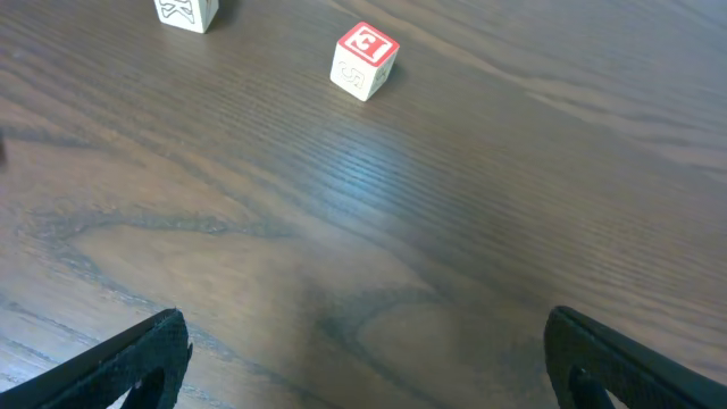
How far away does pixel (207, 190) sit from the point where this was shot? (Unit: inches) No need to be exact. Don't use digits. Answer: eight inches
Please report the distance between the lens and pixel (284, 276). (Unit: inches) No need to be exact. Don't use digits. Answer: seven inches
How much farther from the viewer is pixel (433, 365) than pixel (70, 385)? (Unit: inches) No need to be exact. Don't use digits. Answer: five inches
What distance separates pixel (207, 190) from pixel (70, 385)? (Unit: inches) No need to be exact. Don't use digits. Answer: five inches
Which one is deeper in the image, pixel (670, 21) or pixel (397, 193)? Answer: pixel (670, 21)
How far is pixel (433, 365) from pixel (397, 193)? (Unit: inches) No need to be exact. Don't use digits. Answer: four inches
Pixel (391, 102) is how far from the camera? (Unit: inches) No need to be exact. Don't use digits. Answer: ten inches
